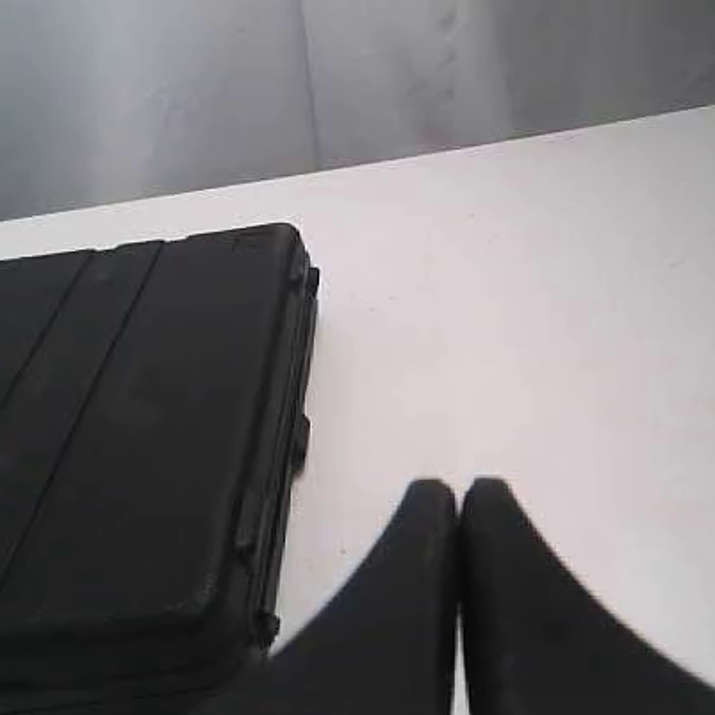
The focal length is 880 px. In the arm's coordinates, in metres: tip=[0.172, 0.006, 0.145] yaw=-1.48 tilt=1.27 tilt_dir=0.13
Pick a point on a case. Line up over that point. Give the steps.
Case: at (72, 459)
Going straight down, the gripper lands: below the picture
Gap right in the picture ≈ -0.151 m
Gap up in the picture ≈ 0.161 m
Picture right, in the arm's axes = (cos(yaw), sin(yaw)) = (cos(-1.48), sin(-1.48)) = (0.091, -0.996)
Picture up, in the arm's axes = (-sin(yaw), cos(yaw)) = (0.996, 0.091)
Move = gap right × picture right + gap up × picture up = -0.151 × (0.091, -0.996) + 0.161 × (0.996, 0.091) = (0.147, 0.165) m
New position = tip + move = (0.172, 0.006) + (0.147, 0.165) = (0.319, 0.171) m
Length of the move = √(0.147² + 0.165²) = 0.221 m
Already lined up (within 0.02 m)? 0.221 ≥ 0.02, so no
